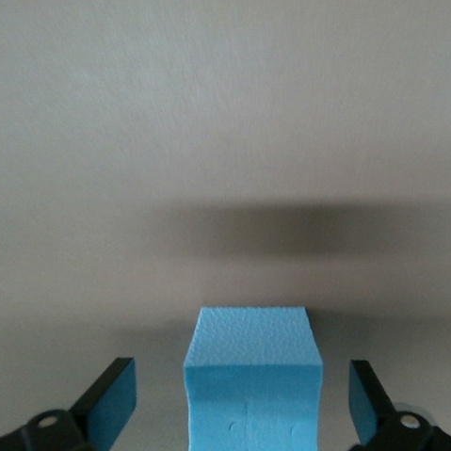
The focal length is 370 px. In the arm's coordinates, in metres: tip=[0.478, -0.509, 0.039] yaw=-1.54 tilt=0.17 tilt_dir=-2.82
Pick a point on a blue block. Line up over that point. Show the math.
Blue block: pixel (252, 385)
Where the gripper would land: (243, 367)
Error right in the picture: about 0.004 m
Error up in the picture: about 0.002 m
Picture right, in the arm's axes = (cos(yaw), sin(yaw)) = (cos(-1.54), sin(-1.54)) = (0.031, -1.000)
Picture up, in the arm's axes = (-sin(yaw), cos(yaw)) = (1.000, 0.031)
Move = error right * picture right + error up * picture up = 0.004 * (0.031, -1.000) + 0.002 * (1.000, 0.031) = (0.002, -0.004) m
Target = tip + move = (0.478, -0.509) + (0.002, -0.004) = (0.480, -0.513) m
Distance to move = sqrt(0.002^2 + (-0.004)^2) = 0.004 m
Lined up before the move (within 0.02 m)? 0.004 < 0.02, so yes
